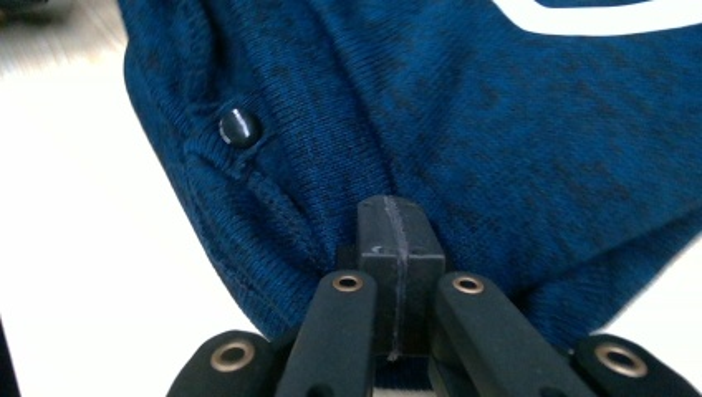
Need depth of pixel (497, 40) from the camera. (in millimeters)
Around 155 millimeters.
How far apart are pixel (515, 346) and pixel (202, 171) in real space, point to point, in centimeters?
Straight line: 10.2 centimeters.
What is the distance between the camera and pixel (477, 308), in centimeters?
About 6.1 centimeters from the camera.
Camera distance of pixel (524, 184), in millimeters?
It's 104 millimeters away.
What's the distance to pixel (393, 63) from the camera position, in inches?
5.8 inches from the camera.
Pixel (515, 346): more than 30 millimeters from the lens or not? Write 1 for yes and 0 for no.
1
